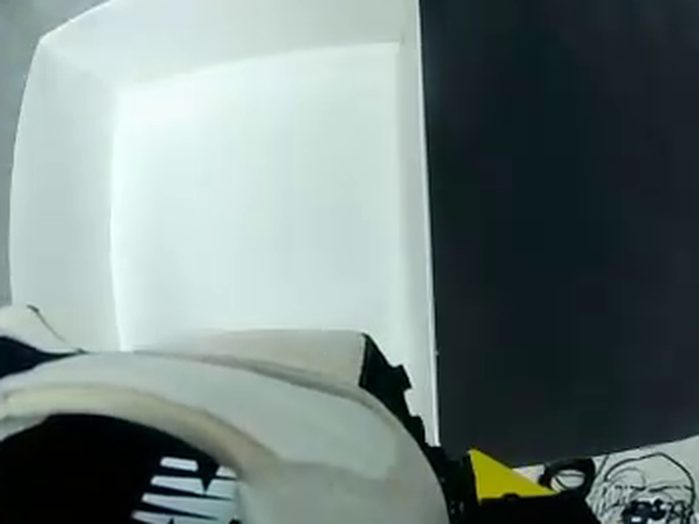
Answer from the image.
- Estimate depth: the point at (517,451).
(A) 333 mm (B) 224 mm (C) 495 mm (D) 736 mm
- A
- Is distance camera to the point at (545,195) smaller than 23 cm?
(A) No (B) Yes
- A
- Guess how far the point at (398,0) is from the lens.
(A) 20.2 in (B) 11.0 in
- B
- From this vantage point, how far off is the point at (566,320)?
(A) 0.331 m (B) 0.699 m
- A
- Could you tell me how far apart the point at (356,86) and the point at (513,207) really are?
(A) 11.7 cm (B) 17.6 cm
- B
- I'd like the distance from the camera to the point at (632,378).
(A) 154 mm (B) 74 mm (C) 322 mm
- C
